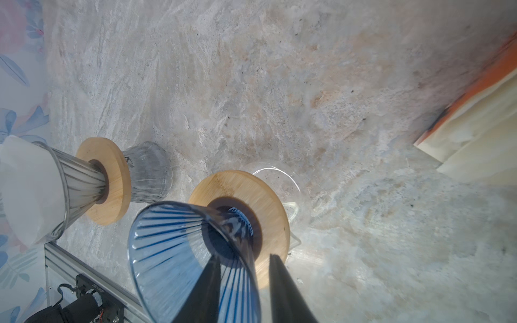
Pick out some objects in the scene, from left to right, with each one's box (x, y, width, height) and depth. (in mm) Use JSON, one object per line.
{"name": "clear glass cup", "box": [123, 141, 50, 62], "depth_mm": 303}
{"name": "clear glass cup", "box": [242, 160, 69, 90], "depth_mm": 257}

